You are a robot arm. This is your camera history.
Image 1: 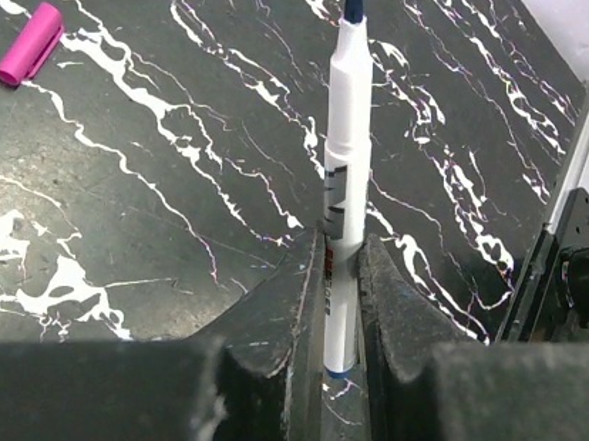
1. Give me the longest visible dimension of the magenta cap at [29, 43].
0.043 m
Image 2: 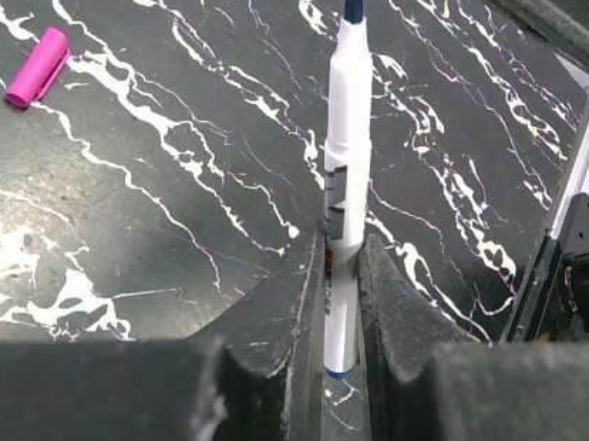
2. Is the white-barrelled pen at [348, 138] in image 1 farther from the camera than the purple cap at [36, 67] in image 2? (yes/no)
no
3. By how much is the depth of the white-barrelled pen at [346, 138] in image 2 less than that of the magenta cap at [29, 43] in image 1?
0.134 m
